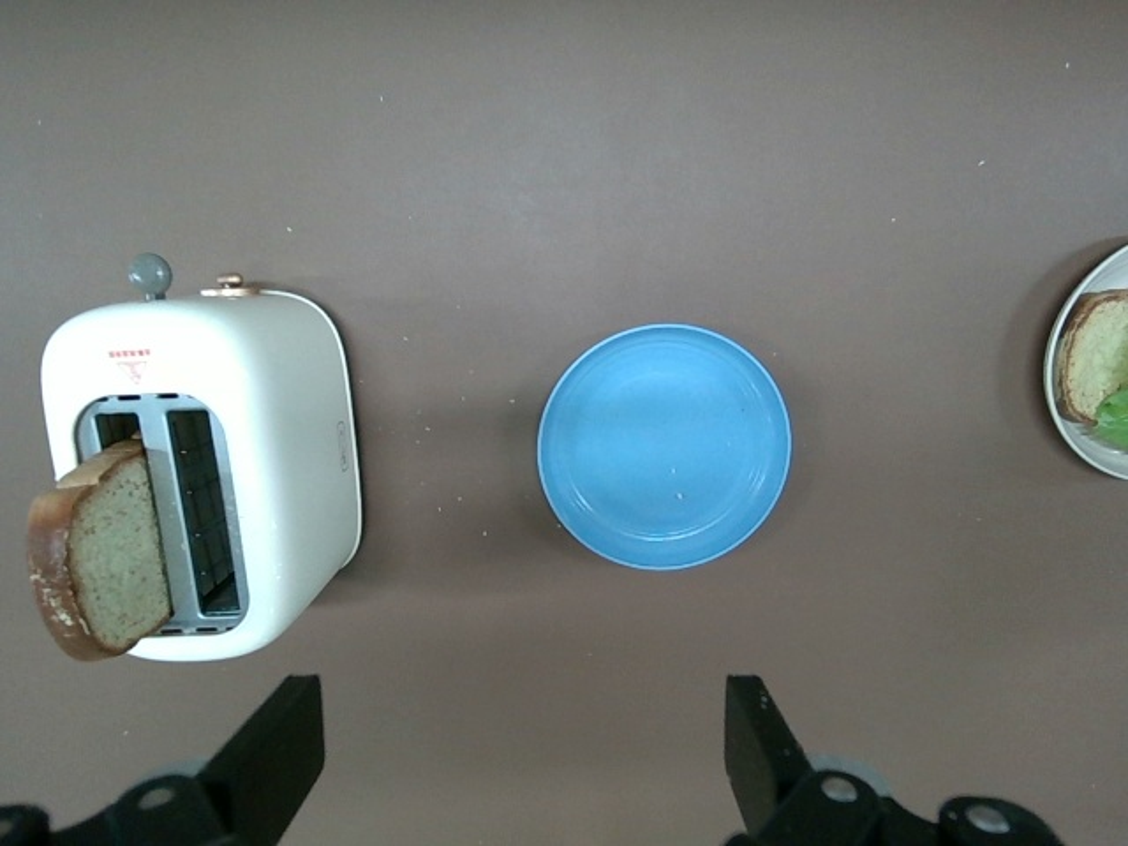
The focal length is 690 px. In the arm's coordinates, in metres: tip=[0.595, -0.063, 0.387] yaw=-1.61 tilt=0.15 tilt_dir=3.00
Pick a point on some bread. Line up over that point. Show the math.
Bread: pixel (96, 559)
Where the gripper would land: (563, 394)
Gap right in the picture: about -0.243 m
Gap up in the picture: about -0.046 m
Picture right, in the arm's axes = (cos(yaw), sin(yaw)) = (cos(-1.61), sin(-1.61)) = (-0.039, -0.999)
Picture up, in the arm's axes = (-sin(yaw), cos(yaw)) = (0.999, -0.039)
Move = gap right * picture right + gap up * picture up = -0.243 * (-0.039, -0.999) + (-0.046) * (0.999, -0.039) = (-0.036, 0.245) m
Target = tip + move = (0.595, -0.063) + (-0.036, 0.245) = (0.559, 0.182) m
Distance to move = sqrt((-0.036)^2 + 0.245^2) = 0.248 m
Lined up to begin with (within 0.02 m)? 0.248 >= 0.02, so no
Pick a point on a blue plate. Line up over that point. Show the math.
Blue plate: pixel (663, 445)
Where the gripper would land: (563, 394)
Gap right in the picture: about 0.079 m
Gap up in the picture: about -0.045 m
Picture right, in the arm's axes = (cos(yaw), sin(yaw)) = (cos(-1.61), sin(-1.61)) = (-0.039, -0.999)
Picture up, in the arm's axes = (-sin(yaw), cos(yaw)) = (0.999, -0.039)
Move = gap right * picture right + gap up * picture up = 0.079 * (-0.039, -0.999) + (-0.045) * (0.999, -0.039) = (-0.048, -0.077) m
Target = tip + move = (0.595, -0.063) + (-0.048, -0.077) = (0.547, -0.140) m
Distance to move = sqrt((-0.048)^2 + (-0.077)^2) = 0.091 m
Lined up to begin with (within 0.02 m)? 0.091 >= 0.02, so no
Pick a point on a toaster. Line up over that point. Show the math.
Toaster: pixel (224, 378)
Where the gripper would land: (563, 394)
Gap right in the picture: about -0.189 m
Gap up in the picture: about 0.041 m
Picture right, in the arm's axes = (cos(yaw), sin(yaw)) = (cos(-1.61), sin(-1.61)) = (-0.039, -0.999)
Picture up, in the arm's axes = (-sin(yaw), cos(yaw)) = (0.999, -0.039)
Move = gap right * picture right + gap up * picture up = -0.189 * (-0.039, -0.999) + 0.041 * (0.999, -0.039) = (0.048, 0.187) m
Target = tip + move = (0.595, -0.063) + (0.048, 0.187) = (0.643, 0.124) m
Distance to move = sqrt(0.048^2 + 0.187^2) = 0.193 m
Lined up to begin with (within 0.02 m)? 0.193 >= 0.02, so no
